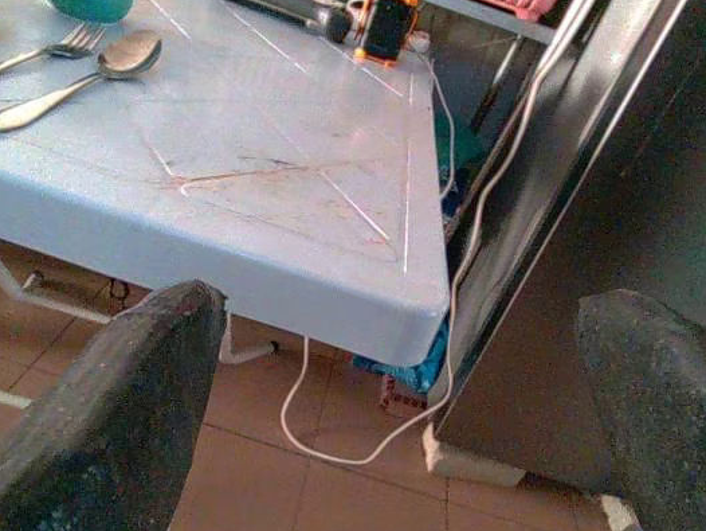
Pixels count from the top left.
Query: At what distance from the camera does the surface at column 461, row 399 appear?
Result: About 102 cm.
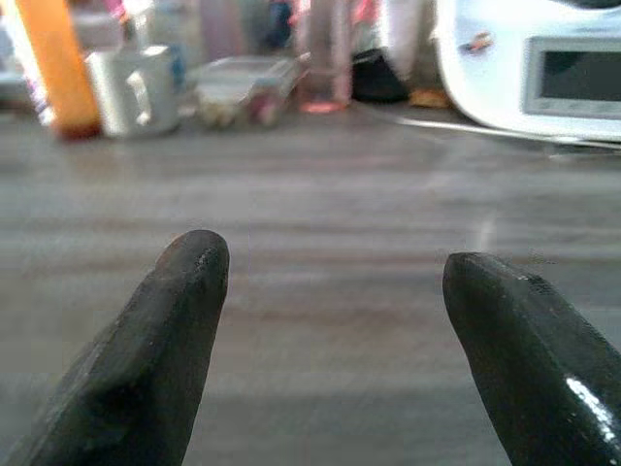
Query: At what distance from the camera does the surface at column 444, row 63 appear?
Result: About 42 cm.
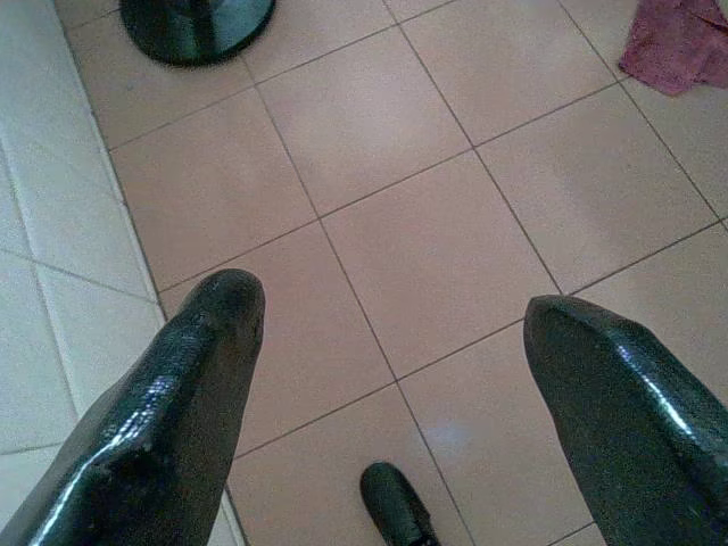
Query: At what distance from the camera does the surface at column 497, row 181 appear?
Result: About 77 cm.
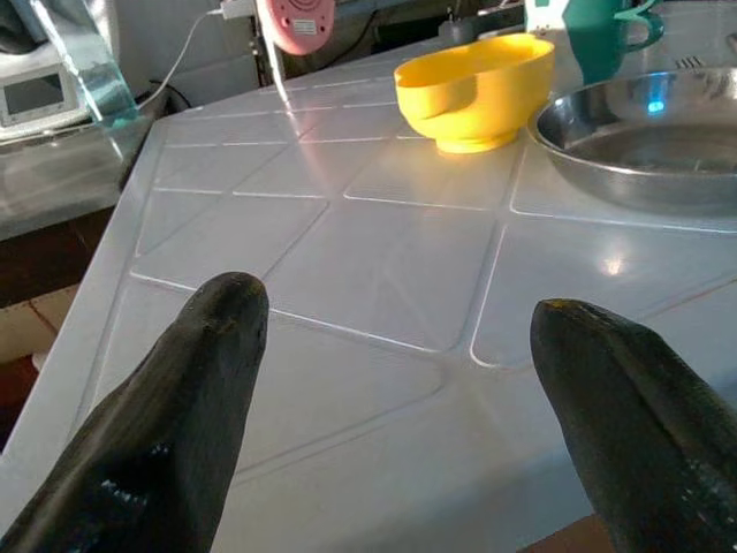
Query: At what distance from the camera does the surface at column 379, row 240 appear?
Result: About 26 cm.
